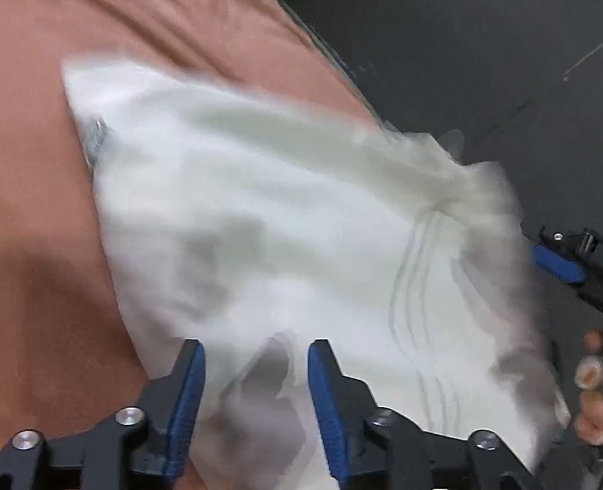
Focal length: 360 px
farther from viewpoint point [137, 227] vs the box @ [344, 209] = Not in view
